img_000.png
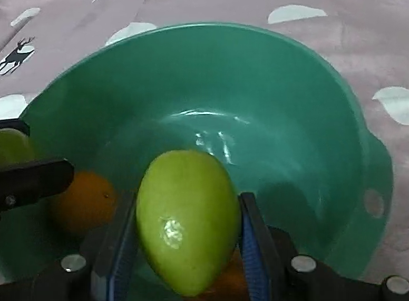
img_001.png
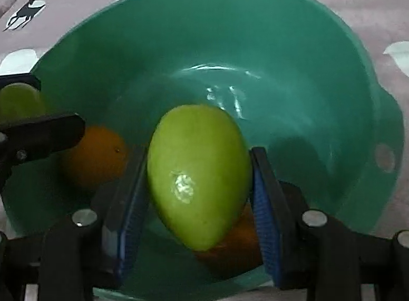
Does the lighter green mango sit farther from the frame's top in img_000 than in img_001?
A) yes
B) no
A) yes
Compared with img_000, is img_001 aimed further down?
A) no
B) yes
B) yes
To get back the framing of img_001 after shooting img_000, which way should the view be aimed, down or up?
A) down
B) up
A) down
